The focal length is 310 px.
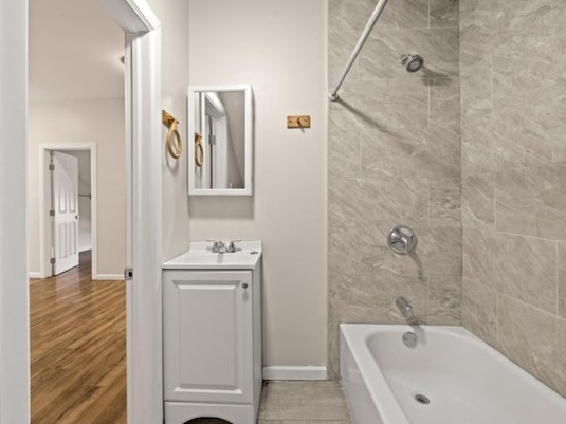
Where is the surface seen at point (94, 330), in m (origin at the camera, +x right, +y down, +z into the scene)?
(-1.66, 1.04, 2.68)

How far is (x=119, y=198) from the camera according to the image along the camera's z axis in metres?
4.38

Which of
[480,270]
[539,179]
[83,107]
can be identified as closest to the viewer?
[539,179]

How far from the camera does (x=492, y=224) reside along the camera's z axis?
170 centimetres

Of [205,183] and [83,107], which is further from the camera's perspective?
[83,107]

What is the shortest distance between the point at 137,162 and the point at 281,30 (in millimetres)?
1358

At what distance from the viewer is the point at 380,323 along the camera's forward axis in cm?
199

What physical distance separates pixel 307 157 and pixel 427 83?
85 centimetres

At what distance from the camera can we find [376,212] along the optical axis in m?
1.98

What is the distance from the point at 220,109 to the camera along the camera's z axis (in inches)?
80.2

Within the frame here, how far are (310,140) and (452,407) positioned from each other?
5.47 feet

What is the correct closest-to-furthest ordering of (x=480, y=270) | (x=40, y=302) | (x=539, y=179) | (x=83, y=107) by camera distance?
(x=539, y=179) → (x=480, y=270) → (x=40, y=302) → (x=83, y=107)

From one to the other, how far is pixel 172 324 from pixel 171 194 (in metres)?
0.70

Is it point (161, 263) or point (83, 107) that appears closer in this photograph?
point (161, 263)

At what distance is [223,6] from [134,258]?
5.73ft

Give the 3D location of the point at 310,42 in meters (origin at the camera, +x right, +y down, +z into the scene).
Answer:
(0.18, -1.12, 2.07)

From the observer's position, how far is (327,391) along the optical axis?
1.92 m

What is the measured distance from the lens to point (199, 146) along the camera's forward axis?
6.63ft

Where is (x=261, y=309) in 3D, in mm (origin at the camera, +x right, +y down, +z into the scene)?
(-144, 643, 2070)

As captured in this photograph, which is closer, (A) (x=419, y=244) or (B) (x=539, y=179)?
(B) (x=539, y=179)

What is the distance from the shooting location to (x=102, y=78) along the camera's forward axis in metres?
3.75

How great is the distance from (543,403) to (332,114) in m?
1.72

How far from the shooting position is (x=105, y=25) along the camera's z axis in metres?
2.69
